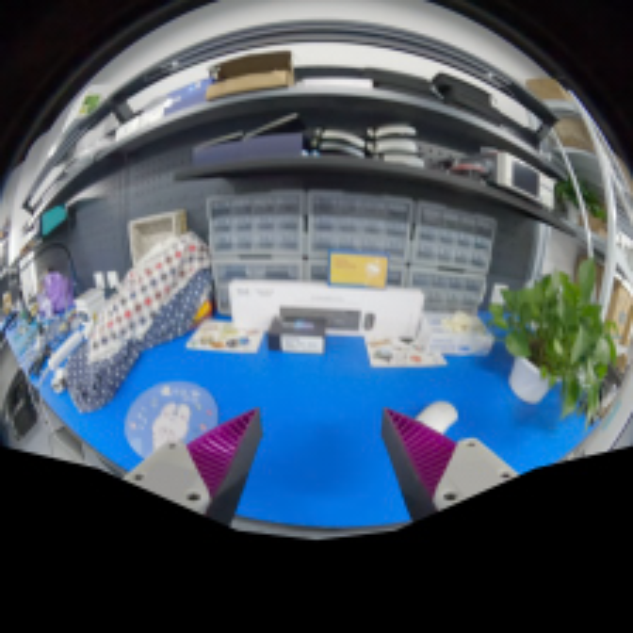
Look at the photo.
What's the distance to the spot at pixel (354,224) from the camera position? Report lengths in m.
Around 0.612 m
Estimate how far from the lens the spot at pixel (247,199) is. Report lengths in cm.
Around 59.3 cm
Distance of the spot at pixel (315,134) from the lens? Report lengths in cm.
Around 48.1 cm
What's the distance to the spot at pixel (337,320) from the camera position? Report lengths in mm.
Around 667 mm
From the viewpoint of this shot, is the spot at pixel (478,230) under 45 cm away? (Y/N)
N
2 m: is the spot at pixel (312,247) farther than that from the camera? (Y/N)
N
